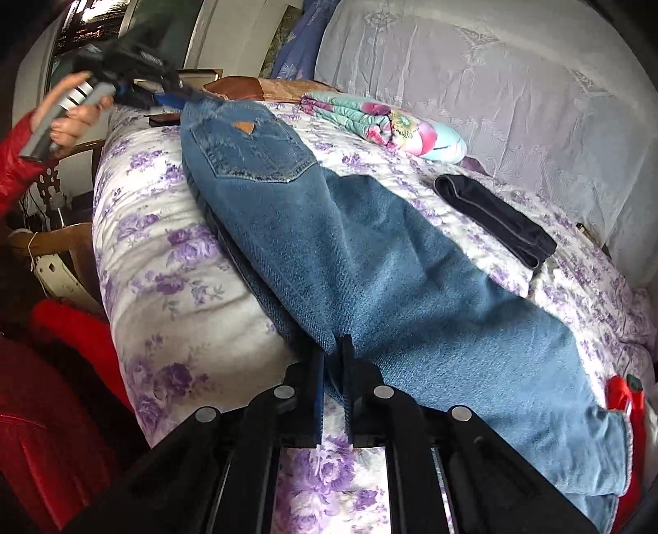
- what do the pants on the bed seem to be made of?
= blue denim
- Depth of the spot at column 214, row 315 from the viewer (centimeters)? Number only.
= 11.9
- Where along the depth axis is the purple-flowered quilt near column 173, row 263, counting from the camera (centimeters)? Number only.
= 13.6
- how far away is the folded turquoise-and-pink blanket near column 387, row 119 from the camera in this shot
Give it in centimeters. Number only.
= 52.4
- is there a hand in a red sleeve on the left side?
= yes, there is
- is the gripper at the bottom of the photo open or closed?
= it's nearly closed, with its two black fingers close together.
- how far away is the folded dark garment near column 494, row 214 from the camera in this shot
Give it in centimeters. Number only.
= 38.5
